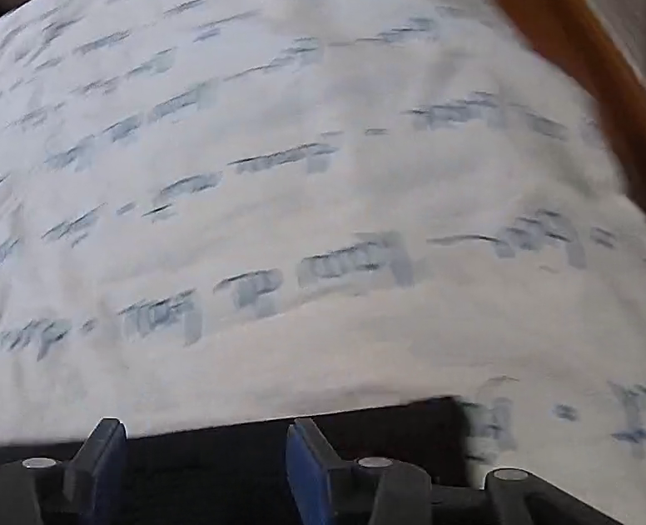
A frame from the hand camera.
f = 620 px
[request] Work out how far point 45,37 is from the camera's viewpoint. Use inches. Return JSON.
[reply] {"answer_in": 18.8}
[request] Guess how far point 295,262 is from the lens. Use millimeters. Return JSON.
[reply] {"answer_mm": 228}
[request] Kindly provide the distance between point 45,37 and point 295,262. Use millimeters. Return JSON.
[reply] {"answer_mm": 389}
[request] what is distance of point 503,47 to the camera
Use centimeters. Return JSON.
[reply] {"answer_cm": 26.1}
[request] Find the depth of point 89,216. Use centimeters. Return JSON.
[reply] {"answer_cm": 29.5}
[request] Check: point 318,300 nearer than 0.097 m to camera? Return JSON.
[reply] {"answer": false}
